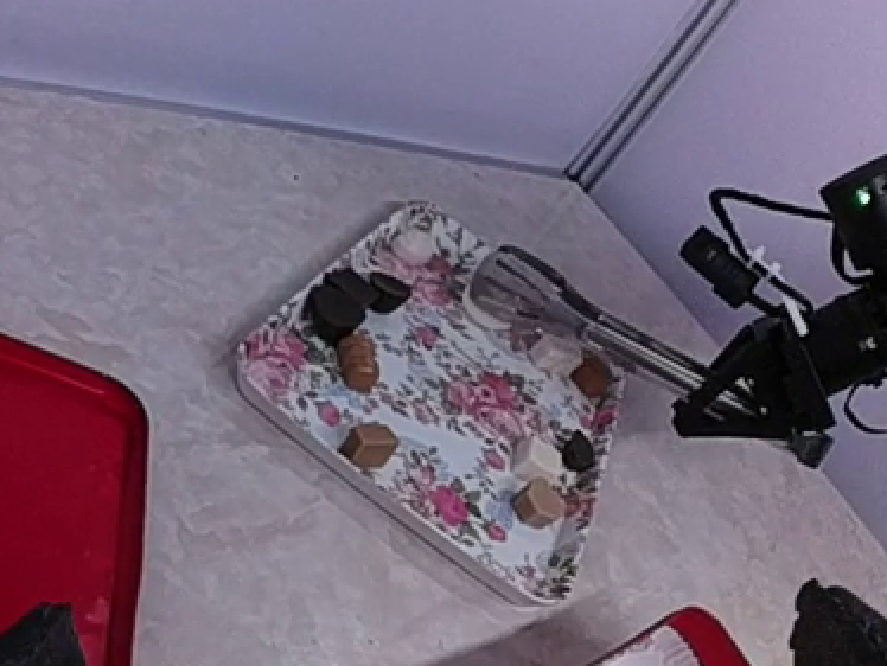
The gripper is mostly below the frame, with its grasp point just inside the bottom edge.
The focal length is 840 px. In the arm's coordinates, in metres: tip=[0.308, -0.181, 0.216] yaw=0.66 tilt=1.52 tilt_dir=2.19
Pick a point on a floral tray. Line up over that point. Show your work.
Floral tray: at (461, 392)
Spot straight below the gripper: below the image
Error right in the image ≈ 0.145 m
Error up in the image ≈ 0.339 m
Image right, in the arm's axes = (cos(yaw), sin(yaw)) = (cos(0.66), sin(0.66)) = (0.790, 0.613)
Image up, in the arm's axes = (-sin(yaw), cos(yaw)) = (-0.613, 0.790)
Move = error right × image right + error up × image up = 0.145 × (0.790, 0.613) + 0.339 × (-0.613, 0.790) = (-0.093, 0.357) m
New position = tip + move = (0.308, -0.181) + (-0.093, 0.357) = (0.215, 0.176) m
Length of the move = √((-0.093)² + 0.357²) = 0.369 m
Lined up before the move (within 0.02 m)? 0.369 ≥ 0.02, so no
